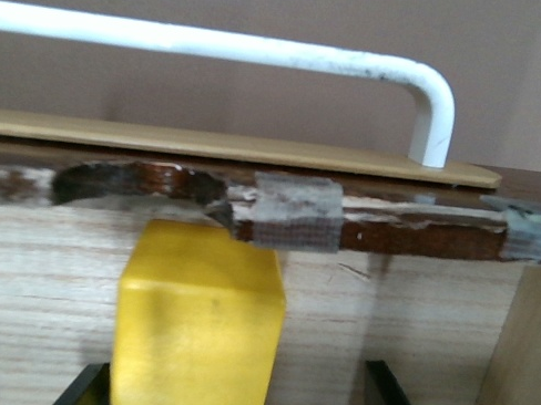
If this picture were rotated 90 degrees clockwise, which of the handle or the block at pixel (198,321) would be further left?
the block
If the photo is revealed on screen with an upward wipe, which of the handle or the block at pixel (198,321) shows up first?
the block
